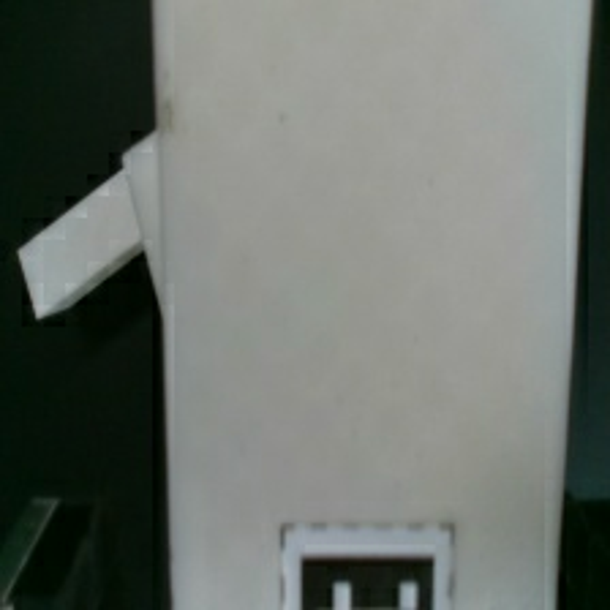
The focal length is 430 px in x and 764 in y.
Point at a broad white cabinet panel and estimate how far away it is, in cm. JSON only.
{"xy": [355, 273], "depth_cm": 5.9}
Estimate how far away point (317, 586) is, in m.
0.063
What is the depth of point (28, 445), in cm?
23.5
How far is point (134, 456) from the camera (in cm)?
23.7
